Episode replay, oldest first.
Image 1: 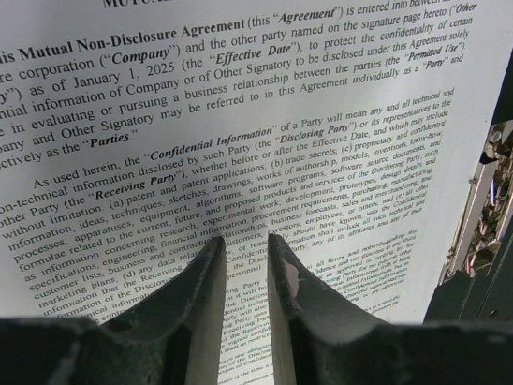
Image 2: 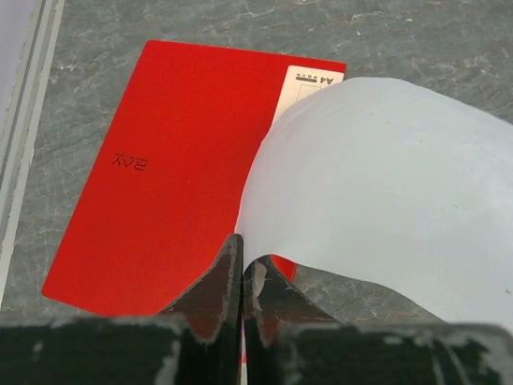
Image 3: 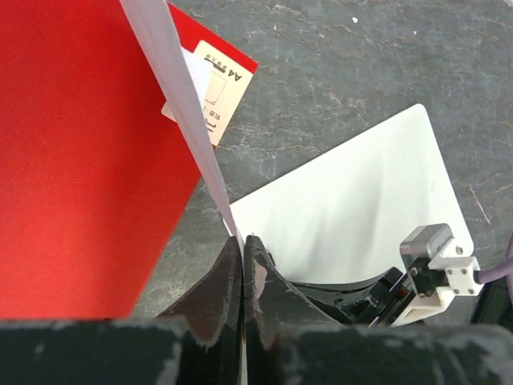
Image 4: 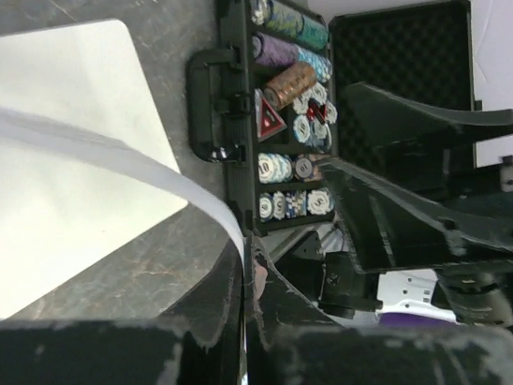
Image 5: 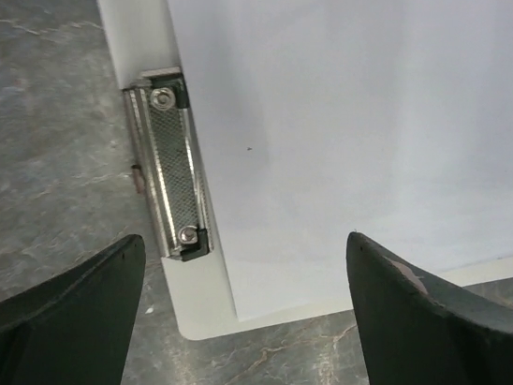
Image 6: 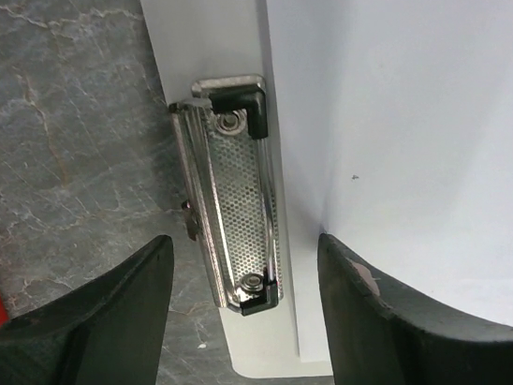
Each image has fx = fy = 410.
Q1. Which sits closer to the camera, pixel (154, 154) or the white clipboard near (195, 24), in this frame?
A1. The white clipboard near (195, 24)

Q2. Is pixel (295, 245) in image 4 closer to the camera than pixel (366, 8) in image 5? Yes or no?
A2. No

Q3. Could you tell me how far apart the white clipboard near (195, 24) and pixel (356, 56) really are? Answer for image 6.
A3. 0.046 m

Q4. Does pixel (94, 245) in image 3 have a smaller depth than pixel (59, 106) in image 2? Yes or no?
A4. Yes

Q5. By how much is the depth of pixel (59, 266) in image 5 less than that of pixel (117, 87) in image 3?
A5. 0.123 m

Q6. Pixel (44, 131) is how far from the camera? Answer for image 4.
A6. 0.361 m

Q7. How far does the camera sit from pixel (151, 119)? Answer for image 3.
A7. 0.347 m

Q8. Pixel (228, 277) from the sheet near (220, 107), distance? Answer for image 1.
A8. 0.073 m

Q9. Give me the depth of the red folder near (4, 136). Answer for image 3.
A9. 0.301 m

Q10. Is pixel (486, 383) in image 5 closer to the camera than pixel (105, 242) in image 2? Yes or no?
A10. Yes

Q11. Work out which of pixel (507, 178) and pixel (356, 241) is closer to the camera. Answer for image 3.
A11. Pixel (356, 241)

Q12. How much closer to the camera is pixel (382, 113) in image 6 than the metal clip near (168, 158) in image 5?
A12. 0.075 m

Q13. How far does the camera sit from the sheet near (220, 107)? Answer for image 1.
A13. 0.121 m

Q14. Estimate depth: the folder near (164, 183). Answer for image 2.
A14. 0.407 m

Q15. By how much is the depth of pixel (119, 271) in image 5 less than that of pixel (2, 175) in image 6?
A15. 0.026 m

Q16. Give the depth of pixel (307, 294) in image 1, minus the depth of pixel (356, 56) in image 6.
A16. -0.025 m

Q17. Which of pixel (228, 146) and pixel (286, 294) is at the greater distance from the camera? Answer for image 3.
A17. Pixel (228, 146)

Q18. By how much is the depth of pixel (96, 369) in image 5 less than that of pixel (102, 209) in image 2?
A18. 0.309 m

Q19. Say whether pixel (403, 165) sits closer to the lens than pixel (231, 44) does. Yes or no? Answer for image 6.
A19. No

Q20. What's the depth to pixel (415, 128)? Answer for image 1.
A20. 0.157 m

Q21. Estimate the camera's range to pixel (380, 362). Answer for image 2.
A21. 0.031 m

